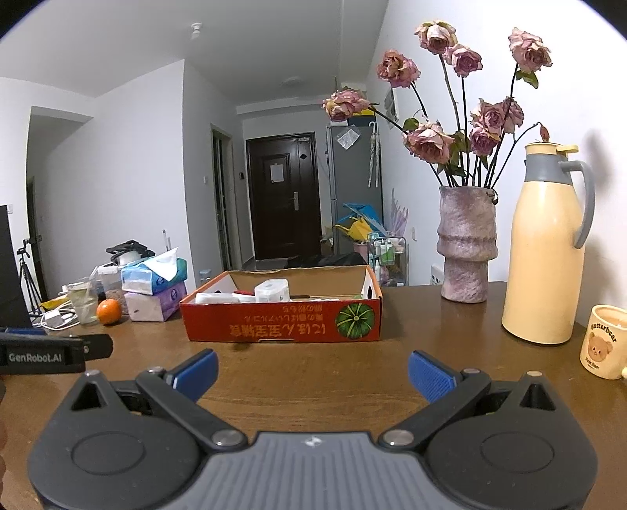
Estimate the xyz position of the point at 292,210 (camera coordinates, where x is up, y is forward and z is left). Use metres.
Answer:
(1.225, 4.784, 0.363)

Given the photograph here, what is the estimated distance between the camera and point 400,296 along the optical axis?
0.632 m

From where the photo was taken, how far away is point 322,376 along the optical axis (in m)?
0.364

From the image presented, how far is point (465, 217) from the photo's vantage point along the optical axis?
1.662 feet

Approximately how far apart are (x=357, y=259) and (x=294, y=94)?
362.8 centimetres

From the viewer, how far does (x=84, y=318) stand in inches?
21.62

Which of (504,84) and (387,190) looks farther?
(387,190)

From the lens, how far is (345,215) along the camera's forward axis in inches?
118.73

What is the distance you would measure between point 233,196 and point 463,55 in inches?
163.15

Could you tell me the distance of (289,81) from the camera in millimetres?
3339

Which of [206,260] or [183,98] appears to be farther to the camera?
[206,260]

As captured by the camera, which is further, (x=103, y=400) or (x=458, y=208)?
(x=458, y=208)

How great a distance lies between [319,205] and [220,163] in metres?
1.791

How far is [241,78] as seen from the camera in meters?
3.061

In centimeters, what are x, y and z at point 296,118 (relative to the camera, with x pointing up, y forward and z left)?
(273.8, 430.8, 29.6)

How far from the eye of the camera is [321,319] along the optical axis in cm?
43.8

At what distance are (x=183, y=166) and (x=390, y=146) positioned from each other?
200.6 centimetres
